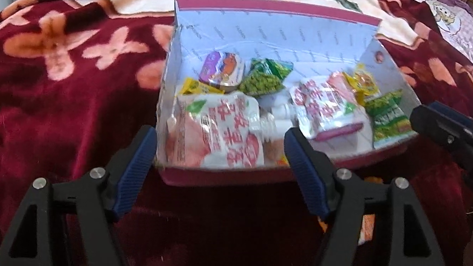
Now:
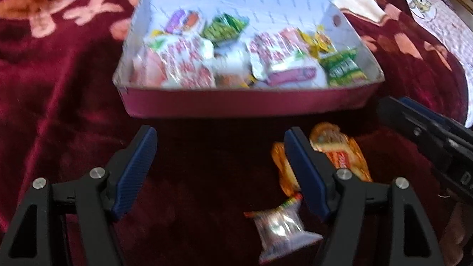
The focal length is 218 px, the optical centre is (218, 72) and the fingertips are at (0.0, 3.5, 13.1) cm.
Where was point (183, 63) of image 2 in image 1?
[228, 132]
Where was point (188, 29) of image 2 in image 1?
[226, 78]
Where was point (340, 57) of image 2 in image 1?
[385, 102]
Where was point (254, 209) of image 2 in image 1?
out of view
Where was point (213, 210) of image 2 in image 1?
out of view
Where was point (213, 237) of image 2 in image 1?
out of view
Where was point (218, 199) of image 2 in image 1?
[261, 264]
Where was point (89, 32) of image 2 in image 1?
[112, 79]
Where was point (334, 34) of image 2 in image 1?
[376, 72]
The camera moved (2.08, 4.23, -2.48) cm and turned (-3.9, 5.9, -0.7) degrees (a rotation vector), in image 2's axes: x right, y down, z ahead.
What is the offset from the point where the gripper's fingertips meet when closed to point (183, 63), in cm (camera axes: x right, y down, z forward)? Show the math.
In image 1: (228, 132)
Lens distortion: small
Corrected for the turn = (228, 132) rotated by (3.9, -5.9, 0.7) degrees = (205, 116)
Parallax in y = 116 - 63 = 53 px
Pixels from centre = 116 - 72 = 44 px
Depth = (focal length * move down - pixels from centre * move ahead) / parallax = (218 * 4.23 - 44 * (-2.48)) / 53 = (922.14 - (-109.12)) / 53 = 1031.26 / 53 = 19.5 cm
Right of the camera = (x - centre x) * depth / focal length = (183 - 218) * 19.5 / 218 = -3.1 cm
Down from the camera = (y - centre y) * depth / focal length = (63 - 72) * 19.5 / 218 = -0.8 cm
Offset = (right, down, depth) - fingertips = (-3.1, -0.8, 19.5) - (0.0, 3.5, 13.1) = (-3.1, -4.3, 6.4) cm
Between the fingers? no
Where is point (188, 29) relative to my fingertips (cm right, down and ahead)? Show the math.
In image 1: (226, 78)
Lens distortion: small
Corrected for the turn = (226, 78) rotated by (3.9, -5.9, 0.7) degrees = (204, 63)
Parallax in y = 63 - 29 = 34 px
Pixels from centre = 63 - 72 = -9 px
Depth = (focal length * move down - pixels from centre * move ahead) / parallax = (218 * 4.23 - (-9) * (-2.48)) / 34 = (922.14 - 22.32) / 34 = 899.82 / 34 = 26.5 cm
Right of the camera ~ -3.7 cm
Down from the camera ~ -5.4 cm
Offset = (right, down, depth) - fingertips = (-3.7, -5.4, 26.5) - (0.0, 3.5, 13.1) = (-3.7, -8.9, 13.4) cm
Between the fingers? no
